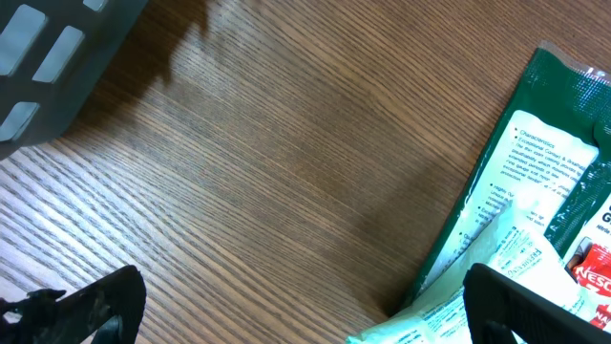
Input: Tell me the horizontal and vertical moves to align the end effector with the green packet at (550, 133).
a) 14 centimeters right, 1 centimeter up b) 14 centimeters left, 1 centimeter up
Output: a
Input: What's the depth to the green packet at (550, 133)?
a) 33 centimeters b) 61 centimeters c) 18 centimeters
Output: c
